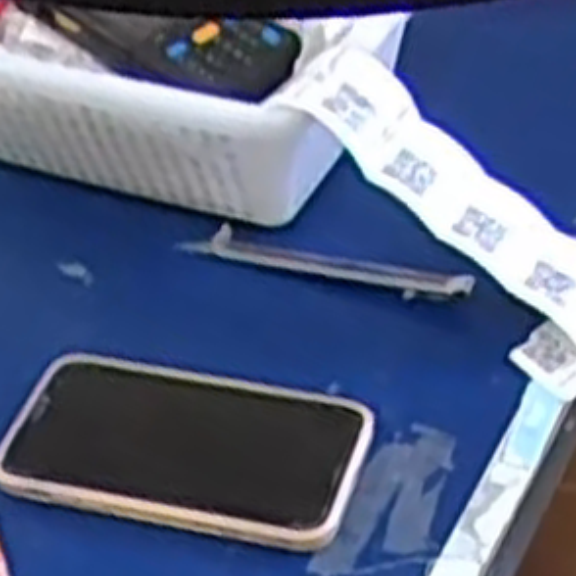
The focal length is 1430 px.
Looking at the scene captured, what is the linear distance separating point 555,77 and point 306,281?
193 mm

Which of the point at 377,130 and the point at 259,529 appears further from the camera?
the point at 377,130

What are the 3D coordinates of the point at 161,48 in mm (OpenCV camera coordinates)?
(-60, -115, 708)

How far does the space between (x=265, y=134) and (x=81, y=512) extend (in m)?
0.188

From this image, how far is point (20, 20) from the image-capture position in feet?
2.498

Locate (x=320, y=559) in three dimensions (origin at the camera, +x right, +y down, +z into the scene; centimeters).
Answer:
(1.3, 11.0, 57.4)

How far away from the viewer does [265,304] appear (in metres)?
0.701

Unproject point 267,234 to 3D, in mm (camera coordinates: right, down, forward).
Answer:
(-10, -27, 723)

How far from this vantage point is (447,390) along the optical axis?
640 millimetres

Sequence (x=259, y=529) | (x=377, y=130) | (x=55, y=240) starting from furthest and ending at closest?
(x=55, y=240)
(x=377, y=130)
(x=259, y=529)

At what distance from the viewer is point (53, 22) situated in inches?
29.42

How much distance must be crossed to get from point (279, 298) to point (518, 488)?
0.558 ft

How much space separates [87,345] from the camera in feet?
2.203

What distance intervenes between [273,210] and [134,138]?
7.5 centimetres

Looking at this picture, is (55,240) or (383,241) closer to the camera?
(383,241)

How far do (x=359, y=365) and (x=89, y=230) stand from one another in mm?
177

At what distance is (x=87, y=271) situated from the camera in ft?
2.383

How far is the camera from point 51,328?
27.40 inches

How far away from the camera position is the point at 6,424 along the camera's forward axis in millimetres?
640

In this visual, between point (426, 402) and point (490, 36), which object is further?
point (490, 36)

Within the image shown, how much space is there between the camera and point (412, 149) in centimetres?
65.6

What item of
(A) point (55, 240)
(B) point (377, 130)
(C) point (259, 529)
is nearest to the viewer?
(C) point (259, 529)

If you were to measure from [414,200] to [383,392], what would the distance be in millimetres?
88
